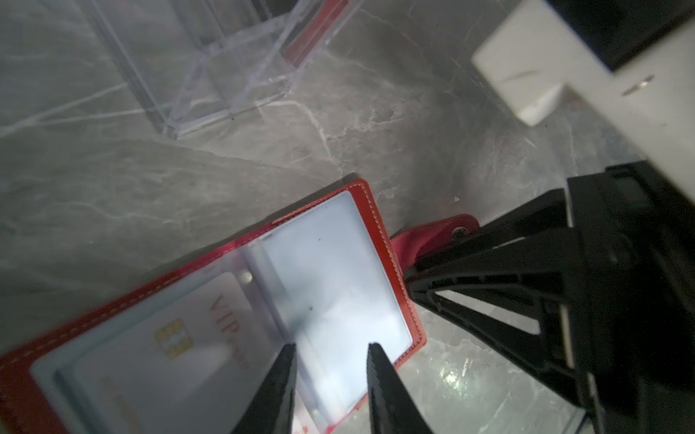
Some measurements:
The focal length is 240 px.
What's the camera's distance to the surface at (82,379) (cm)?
8.2 cm.
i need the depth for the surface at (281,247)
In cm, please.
11.9 cm.
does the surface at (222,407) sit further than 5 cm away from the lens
Yes.
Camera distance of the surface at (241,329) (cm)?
10.5 cm.
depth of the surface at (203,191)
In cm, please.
10.8 cm.
